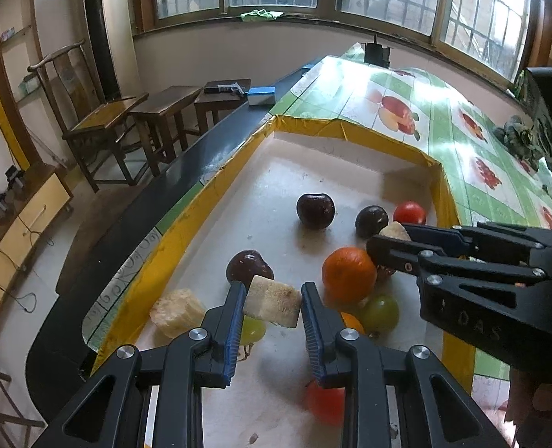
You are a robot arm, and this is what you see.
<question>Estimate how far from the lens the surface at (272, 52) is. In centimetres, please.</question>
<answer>115.6</answer>
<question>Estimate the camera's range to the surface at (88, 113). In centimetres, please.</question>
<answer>105.2</answer>
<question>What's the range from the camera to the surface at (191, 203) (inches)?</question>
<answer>5.8</answer>
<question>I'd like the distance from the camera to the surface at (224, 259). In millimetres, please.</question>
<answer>170</answer>
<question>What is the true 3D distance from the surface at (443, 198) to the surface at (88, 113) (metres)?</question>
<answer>1.711</answer>
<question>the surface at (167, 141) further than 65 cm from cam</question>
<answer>yes</answer>
